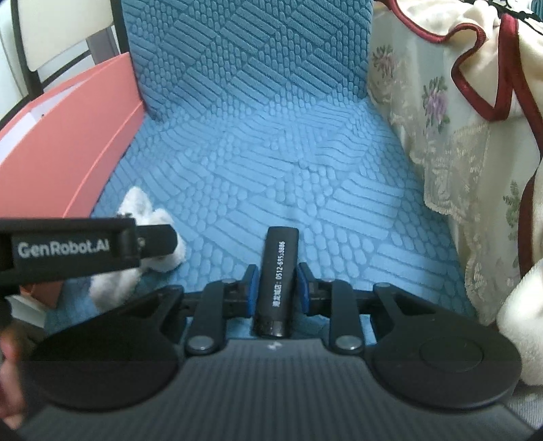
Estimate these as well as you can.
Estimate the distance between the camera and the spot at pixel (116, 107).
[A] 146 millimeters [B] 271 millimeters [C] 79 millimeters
[B] 271 millimeters
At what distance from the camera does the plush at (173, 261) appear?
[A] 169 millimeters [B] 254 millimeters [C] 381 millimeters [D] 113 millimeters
[A] 169 millimeters
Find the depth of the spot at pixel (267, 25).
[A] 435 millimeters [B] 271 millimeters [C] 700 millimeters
[B] 271 millimeters
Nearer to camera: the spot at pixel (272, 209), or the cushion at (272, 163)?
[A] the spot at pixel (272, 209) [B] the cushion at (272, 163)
[A] the spot at pixel (272, 209)
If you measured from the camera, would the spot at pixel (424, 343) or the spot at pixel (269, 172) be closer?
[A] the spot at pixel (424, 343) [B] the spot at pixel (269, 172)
[A] the spot at pixel (424, 343)
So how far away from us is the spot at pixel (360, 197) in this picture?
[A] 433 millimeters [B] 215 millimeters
[B] 215 millimeters
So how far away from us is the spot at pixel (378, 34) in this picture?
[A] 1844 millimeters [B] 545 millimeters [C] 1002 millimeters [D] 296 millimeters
[D] 296 millimeters
